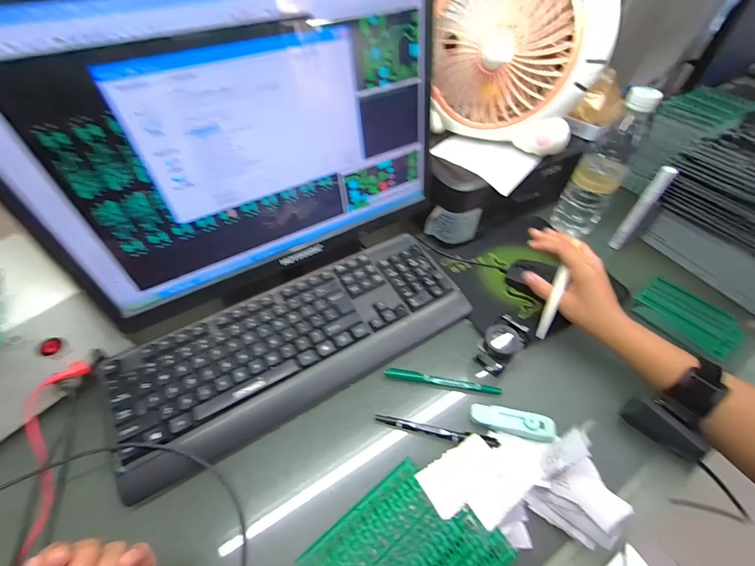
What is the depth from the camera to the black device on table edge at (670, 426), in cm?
35.0
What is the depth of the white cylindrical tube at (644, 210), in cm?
50.9
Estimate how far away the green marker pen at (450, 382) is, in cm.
39.5
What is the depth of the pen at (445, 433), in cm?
36.2
